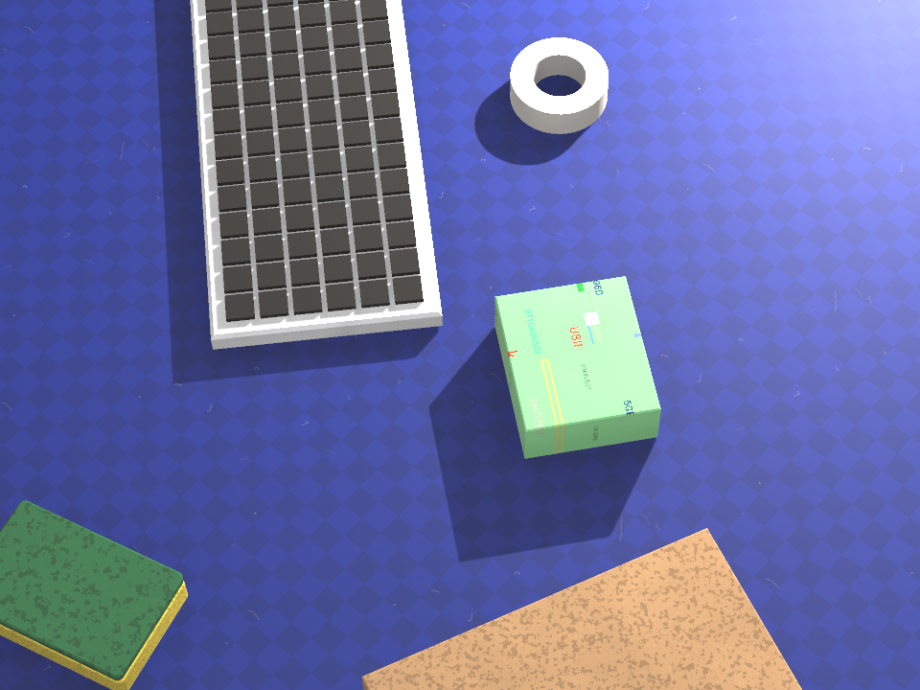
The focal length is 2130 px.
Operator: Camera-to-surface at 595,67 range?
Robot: 1.28 meters
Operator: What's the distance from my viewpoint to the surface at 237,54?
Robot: 1.30 meters
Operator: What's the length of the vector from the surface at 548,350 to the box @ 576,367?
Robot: 0.02 meters
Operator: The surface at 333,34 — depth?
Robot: 1.30 meters
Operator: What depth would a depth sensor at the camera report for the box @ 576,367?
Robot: 1.15 meters
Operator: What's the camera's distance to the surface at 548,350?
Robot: 1.16 meters
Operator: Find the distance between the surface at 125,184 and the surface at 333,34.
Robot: 0.16 meters
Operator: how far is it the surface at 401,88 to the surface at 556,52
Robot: 0.10 meters
